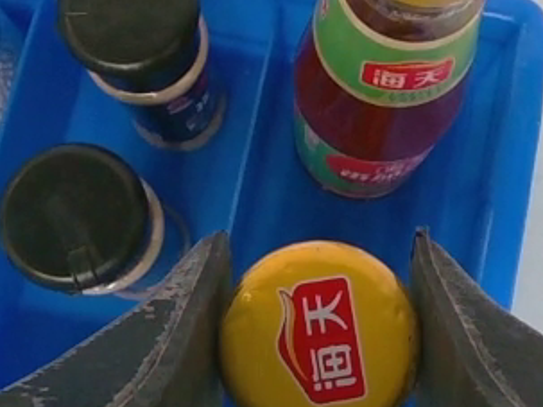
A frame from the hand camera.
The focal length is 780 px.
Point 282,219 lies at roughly 0.317 metres from the camera.
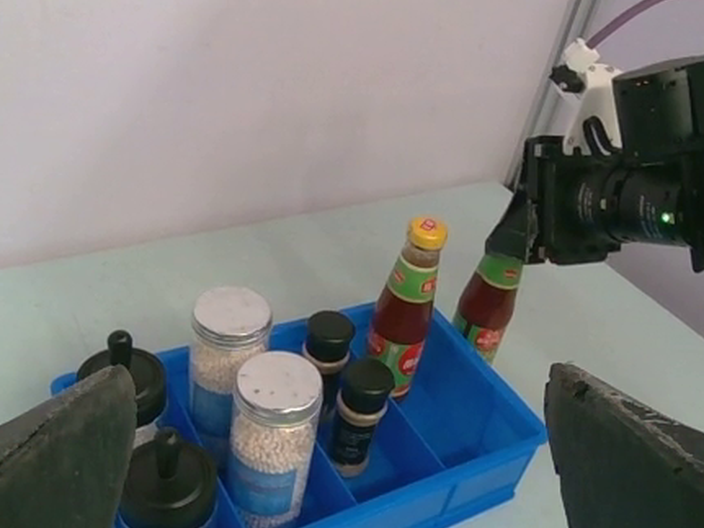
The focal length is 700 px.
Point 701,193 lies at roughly 0.430 metres from the camera.
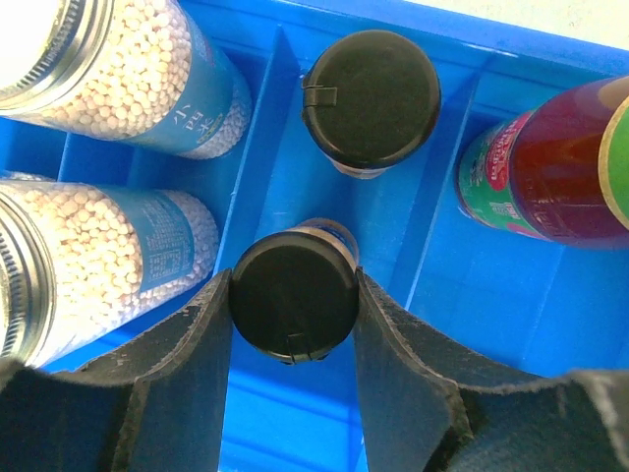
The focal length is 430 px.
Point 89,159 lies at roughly 0.205 metres from the camera.
